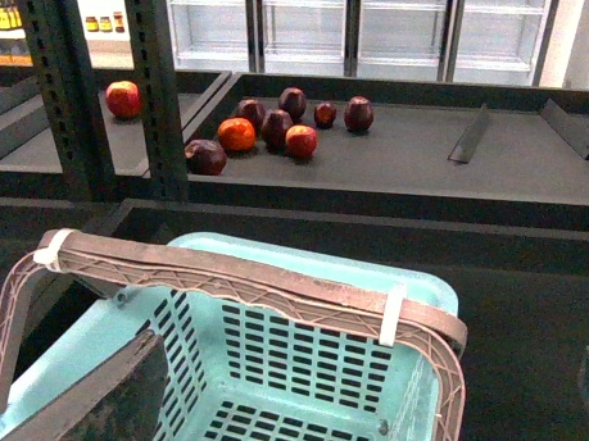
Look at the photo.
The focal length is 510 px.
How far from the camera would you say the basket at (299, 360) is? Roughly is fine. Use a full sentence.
The camera's distance to the basket at (299, 360) comes out to 55 cm.
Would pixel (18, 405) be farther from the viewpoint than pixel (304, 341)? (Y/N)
N
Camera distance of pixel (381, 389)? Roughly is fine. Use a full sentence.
In this image, the depth of pixel (381, 389) is roughly 53 cm.
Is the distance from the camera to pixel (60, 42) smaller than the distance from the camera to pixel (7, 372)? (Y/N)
N
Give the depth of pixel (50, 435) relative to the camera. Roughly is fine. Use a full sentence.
In camera coordinates, pixel (50, 435) has a depth of 7 cm.
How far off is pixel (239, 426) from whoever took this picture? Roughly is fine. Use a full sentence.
In camera coordinates, pixel (239, 426) has a depth of 56 cm.
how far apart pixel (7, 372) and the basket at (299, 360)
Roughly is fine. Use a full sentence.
From pixel (7, 372) to the basket at (299, 360) it is 29 cm.
